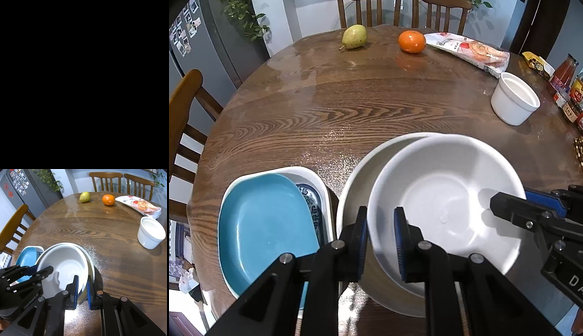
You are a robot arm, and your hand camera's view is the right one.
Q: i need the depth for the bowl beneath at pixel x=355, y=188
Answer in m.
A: 0.121 m
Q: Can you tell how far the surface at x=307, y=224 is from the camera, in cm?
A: 13.3 cm
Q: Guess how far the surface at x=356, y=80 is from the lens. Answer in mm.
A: 263 mm
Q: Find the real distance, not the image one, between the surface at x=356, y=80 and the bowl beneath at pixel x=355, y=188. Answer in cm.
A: 21.7 cm
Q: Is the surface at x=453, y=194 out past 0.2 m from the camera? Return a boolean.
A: false
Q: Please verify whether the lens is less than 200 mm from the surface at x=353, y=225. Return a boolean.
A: true
